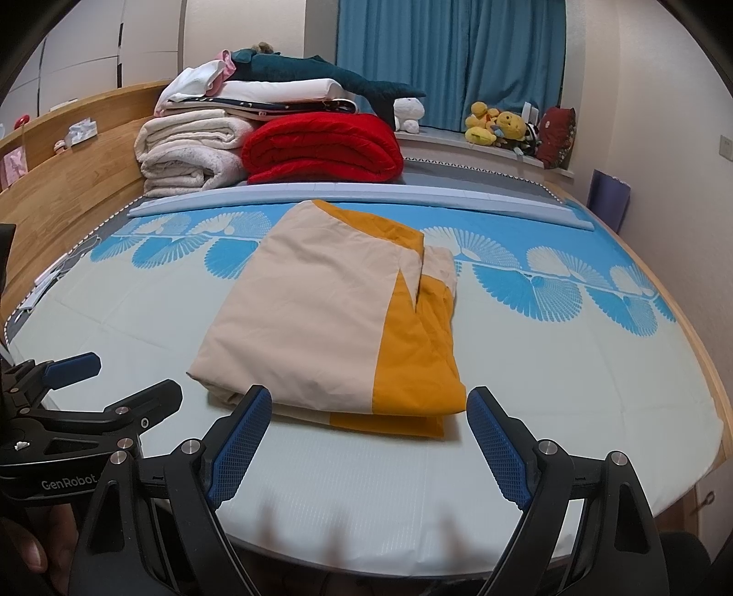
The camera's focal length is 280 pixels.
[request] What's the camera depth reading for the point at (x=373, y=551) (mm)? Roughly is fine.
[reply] 189
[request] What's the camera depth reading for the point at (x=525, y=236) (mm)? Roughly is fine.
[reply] 702
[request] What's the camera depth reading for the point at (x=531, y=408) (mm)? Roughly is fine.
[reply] 310
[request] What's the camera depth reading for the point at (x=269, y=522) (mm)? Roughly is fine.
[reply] 201
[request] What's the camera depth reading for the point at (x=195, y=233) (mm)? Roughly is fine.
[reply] 651
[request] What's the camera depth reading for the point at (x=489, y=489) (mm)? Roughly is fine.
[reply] 233
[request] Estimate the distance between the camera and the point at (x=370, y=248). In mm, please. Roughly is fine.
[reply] 418
